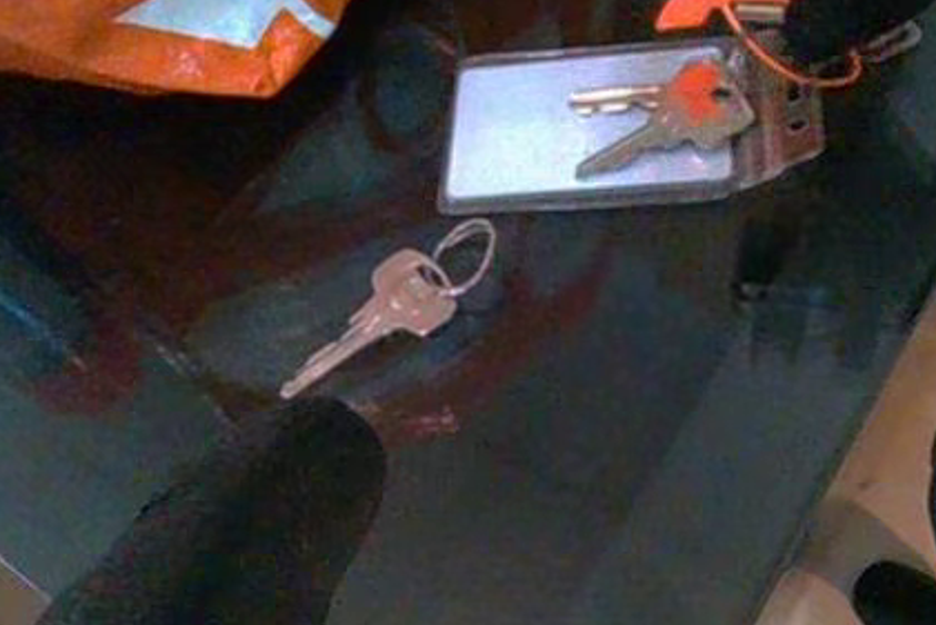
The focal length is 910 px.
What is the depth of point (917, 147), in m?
0.226
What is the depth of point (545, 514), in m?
0.209
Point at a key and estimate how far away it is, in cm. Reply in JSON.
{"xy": [410, 303], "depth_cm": 23.9}
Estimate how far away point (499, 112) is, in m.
0.261
